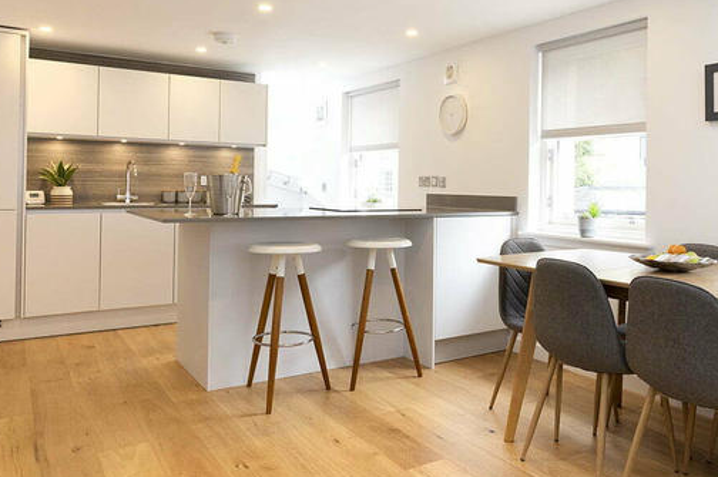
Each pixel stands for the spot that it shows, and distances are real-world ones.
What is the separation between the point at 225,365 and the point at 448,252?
150cm

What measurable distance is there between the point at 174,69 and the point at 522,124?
337cm

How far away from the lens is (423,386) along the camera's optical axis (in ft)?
12.0

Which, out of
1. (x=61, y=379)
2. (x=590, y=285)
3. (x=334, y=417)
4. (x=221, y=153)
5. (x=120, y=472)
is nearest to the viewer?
(x=590, y=285)

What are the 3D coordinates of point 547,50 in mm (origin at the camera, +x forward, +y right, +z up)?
(4203, 1361, 1349)

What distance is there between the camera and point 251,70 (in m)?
6.18

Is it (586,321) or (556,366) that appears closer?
(586,321)

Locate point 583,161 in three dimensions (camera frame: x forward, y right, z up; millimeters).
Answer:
(4050, 1550, 530)

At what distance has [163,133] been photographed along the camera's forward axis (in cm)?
561

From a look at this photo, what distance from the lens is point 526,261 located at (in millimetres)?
2834

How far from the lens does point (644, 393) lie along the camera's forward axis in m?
3.44

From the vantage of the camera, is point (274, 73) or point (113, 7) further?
point (274, 73)

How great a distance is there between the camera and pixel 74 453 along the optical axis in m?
2.90

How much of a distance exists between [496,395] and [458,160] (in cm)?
231

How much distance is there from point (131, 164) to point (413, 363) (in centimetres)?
327

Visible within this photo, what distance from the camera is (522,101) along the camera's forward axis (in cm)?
435

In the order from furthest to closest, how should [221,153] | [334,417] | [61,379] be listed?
[221,153], [61,379], [334,417]

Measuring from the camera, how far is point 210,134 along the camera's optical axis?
581 cm

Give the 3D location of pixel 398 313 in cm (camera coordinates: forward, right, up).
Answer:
(419, 29, -50)

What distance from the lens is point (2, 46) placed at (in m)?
4.70

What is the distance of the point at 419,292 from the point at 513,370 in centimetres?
81

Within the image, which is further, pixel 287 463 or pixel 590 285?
pixel 287 463

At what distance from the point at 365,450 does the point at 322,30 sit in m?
3.11
